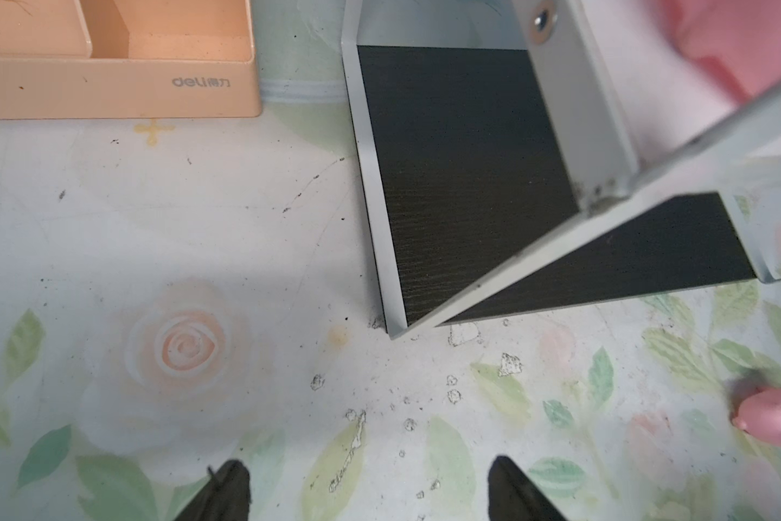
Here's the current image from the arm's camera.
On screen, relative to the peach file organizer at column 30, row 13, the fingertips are lower.
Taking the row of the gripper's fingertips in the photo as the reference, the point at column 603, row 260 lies above it.
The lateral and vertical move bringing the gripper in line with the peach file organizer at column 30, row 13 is 19 centimetres left and 11 centimetres up.
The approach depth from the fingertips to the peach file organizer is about 18 centimetres.
